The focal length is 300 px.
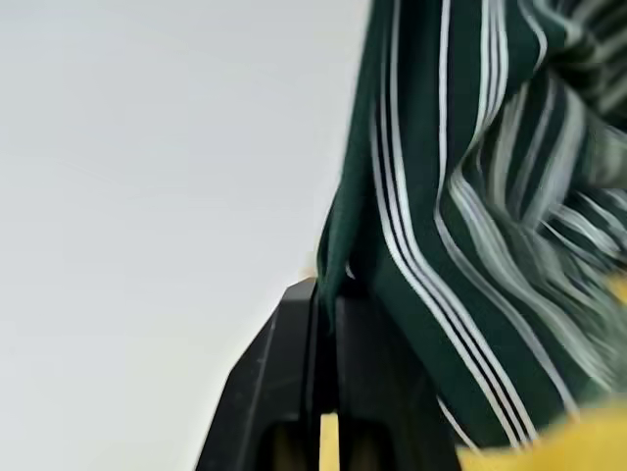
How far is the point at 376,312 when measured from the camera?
73mm

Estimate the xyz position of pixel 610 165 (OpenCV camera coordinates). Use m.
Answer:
(0.183, -0.056, 0.183)

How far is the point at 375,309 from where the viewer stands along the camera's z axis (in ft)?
0.245

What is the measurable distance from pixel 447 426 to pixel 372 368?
0.053 ft

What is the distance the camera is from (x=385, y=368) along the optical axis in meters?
0.062

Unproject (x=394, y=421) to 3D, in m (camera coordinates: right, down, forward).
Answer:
(0.014, 0.030, 0.053)

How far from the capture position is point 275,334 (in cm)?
6.8

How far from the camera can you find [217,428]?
53 mm

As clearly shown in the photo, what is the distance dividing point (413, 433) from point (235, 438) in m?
0.031

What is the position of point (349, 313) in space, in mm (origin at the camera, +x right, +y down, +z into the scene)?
(8, 14, 73)

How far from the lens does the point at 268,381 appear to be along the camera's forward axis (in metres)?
0.060

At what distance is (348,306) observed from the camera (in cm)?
7.5

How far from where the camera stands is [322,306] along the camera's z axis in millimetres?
76

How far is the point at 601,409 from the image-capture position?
163mm
